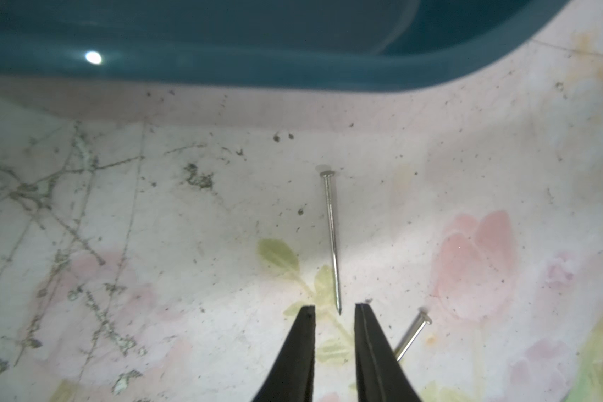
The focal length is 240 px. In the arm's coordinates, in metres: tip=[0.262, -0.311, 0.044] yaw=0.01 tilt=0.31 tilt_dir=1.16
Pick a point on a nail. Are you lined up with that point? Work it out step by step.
Nail: pixel (332, 242)
Going straight down, the gripper lands at: (329, 276)
Gap right in the picture ≈ 0.001 m
Gap up in the picture ≈ 0.018 m
Picture right, in the arm's axes = (cos(yaw), sin(yaw)) = (cos(0.01), sin(0.01)) = (1.000, 0.010)
Picture up, in the arm's axes = (-sin(yaw), cos(yaw)) = (-0.010, 1.000)
Move = gap right × picture right + gap up × picture up = 0.001 × (1.000, 0.010) + 0.018 × (-0.010, 1.000) = (0.001, 0.018) m
Target = tip + move = (0.262, -0.311) + (0.001, 0.018) = (0.263, -0.293) m
Distance to move = √(0.001² + 0.018²) = 0.018 m
Lined up (within 0.02 m)? 0.018 < 0.02, so yes
